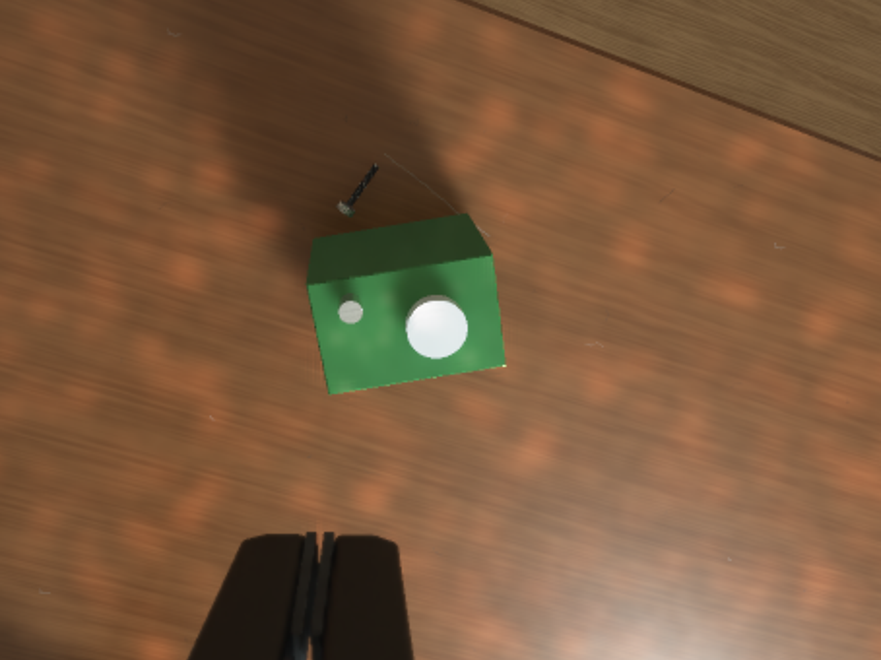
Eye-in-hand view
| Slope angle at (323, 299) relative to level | 0° |
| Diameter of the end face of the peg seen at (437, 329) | 2.0 cm |
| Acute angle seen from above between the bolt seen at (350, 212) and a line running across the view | 53° |
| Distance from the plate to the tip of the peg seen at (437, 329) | 0.6 cm |
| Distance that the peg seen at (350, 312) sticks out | 0.8 cm |
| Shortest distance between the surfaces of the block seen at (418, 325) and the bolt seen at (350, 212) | 0.7 cm |
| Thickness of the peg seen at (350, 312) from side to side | 0.8 cm |
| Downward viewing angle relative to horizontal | 70° |
